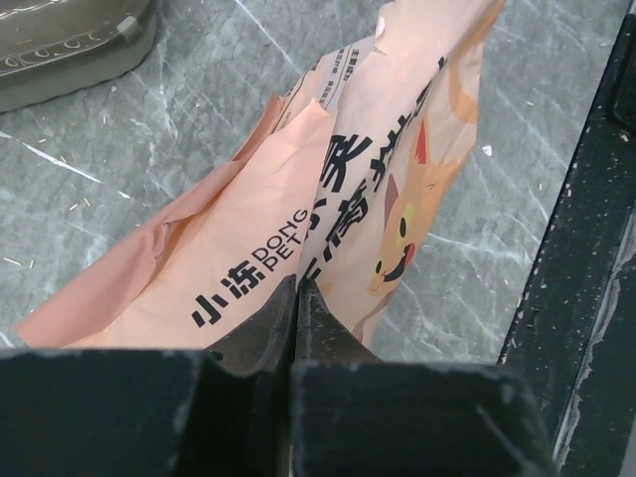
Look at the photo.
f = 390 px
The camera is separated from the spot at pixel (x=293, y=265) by 16.0 centimetres.
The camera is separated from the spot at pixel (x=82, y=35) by 23.1 centimetres.
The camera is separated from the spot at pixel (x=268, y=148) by 18.8 centimetres.
